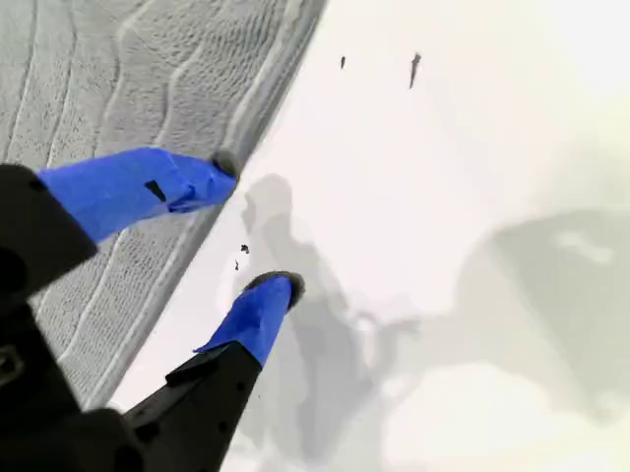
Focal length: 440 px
nearest to cam (the spot at pixel column 357, row 29|the spot at pixel column 209, row 323): The spot at pixel column 357, row 29.
cloth (x, y): column 118, row 79
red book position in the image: Not found.
range the spot at pixel column 302, row 291 to the spot at pixel column 323, row 366: 1.2 inches.
